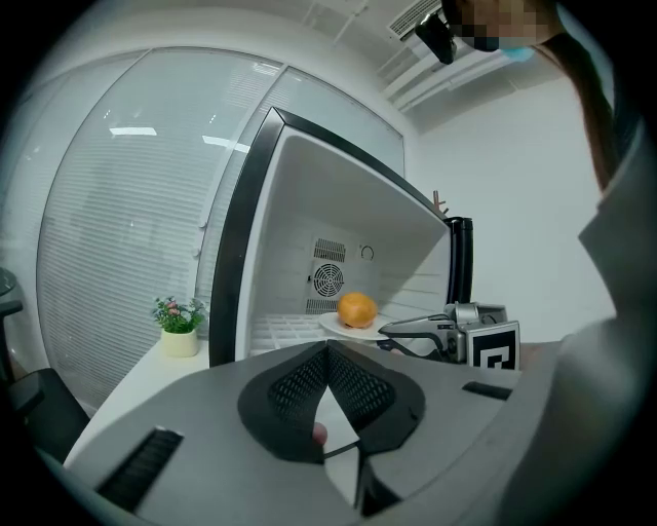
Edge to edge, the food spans 2.6 inches.
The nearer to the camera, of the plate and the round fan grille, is the plate.
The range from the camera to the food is 9.7 inches.
